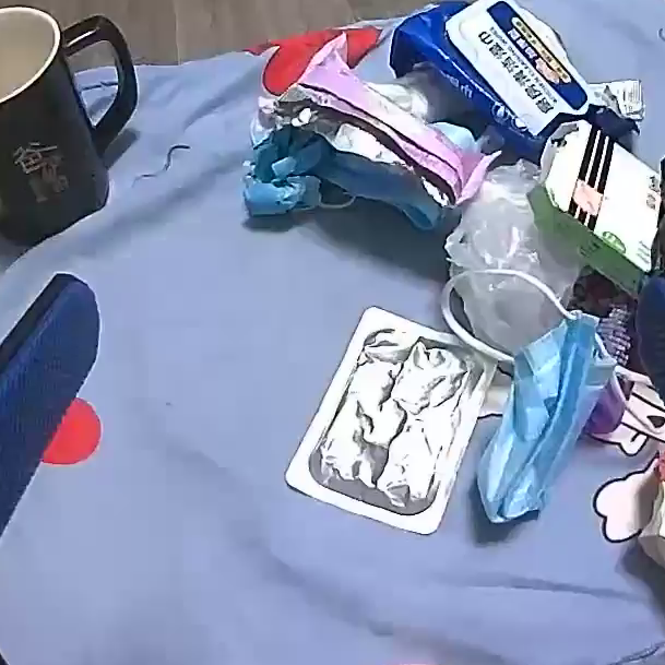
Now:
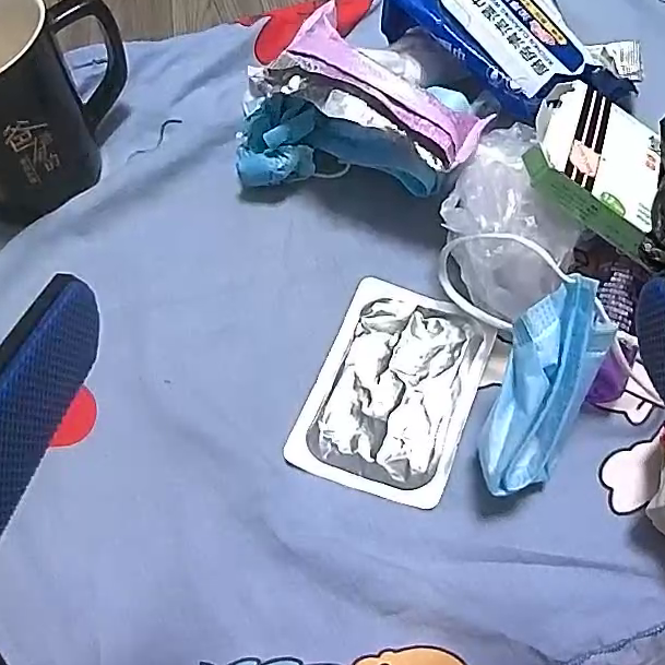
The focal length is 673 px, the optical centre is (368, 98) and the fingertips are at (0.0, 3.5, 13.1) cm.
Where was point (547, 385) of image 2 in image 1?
[546, 417]
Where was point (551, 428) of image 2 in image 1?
[549, 458]
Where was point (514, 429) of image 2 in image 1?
[513, 459]
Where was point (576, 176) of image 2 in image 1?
[578, 215]
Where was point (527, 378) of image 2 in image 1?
[527, 409]
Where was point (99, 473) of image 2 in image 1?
[101, 490]
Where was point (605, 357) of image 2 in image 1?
[603, 391]
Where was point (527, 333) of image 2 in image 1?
[529, 366]
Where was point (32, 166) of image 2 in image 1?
[40, 186]
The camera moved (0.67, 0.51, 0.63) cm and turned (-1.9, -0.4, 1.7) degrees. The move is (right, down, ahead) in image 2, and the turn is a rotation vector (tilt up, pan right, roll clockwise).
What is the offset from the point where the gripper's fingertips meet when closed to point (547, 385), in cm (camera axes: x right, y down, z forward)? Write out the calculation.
Match in image 1: (546, 417)
Lens distortion: too large to triangulate
Estimated depth ≈ 21.9 cm
Right of the camera ≈ 6.4 cm
Down from the camera ≈ 10.3 cm
Offset = (right, down, depth) − fingertips = (6.4, 10.3, 21.9) − (0.0, 3.5, 13.1) = (6.4, 6.8, 8.8) cm
Would closing now pinch that exact spot? no
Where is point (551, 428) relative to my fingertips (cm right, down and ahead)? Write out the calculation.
Match in image 1: (549, 458)
Lens distortion: too large to triangulate
Estimated depth ≈ 21.7 cm
Right of the camera ≈ 6.7 cm
Down from the camera ≈ 12.0 cm
Offset = (right, down, depth) − fingertips = (6.7, 12.0, 21.7) − (0.0, 3.5, 13.1) = (6.7, 8.5, 8.6) cm
Would closing now pinch that exact spot? no
